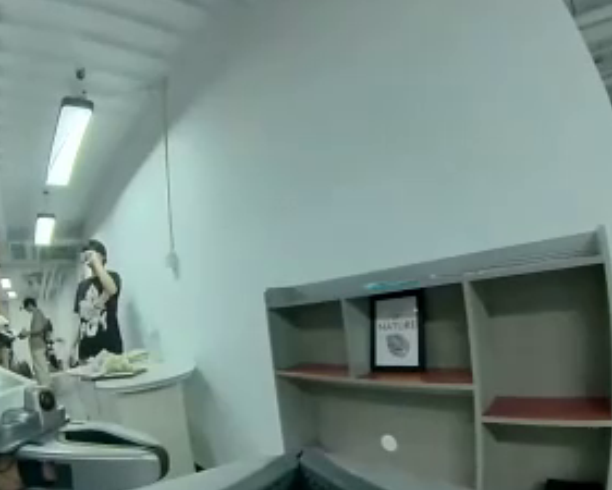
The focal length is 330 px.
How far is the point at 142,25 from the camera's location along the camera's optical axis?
5.361 feet

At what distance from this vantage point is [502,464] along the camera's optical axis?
0.601 metres

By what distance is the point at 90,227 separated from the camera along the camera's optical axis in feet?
11.848

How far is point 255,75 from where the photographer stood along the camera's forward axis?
133.9cm

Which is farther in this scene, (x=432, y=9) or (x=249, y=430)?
(x=249, y=430)

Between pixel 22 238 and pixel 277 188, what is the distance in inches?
172.35

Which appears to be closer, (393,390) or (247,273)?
(393,390)

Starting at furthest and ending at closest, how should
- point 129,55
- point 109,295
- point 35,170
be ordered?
point 35,170
point 109,295
point 129,55

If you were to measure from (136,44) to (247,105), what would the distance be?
1068mm

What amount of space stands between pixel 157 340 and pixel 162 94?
1.629 meters

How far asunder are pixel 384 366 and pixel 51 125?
289.6cm

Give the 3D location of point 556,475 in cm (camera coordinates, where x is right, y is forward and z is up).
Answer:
(56.3, 51.2, -48.8)

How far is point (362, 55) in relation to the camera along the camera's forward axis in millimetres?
960

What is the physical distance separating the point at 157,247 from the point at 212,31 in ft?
4.321

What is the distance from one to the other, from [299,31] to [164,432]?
169.9 centimetres

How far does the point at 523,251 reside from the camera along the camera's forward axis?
63.2cm

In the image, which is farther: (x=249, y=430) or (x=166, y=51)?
(x=166, y=51)

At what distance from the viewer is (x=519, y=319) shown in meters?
0.627

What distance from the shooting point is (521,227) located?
644 mm

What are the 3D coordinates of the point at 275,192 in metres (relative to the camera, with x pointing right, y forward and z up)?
(-0.112, 1.215, 0.194)

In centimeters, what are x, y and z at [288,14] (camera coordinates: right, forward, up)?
(-6.6, 121.7, 93.4)

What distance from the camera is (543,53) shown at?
612mm

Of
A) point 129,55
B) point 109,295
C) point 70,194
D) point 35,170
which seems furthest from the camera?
point 70,194
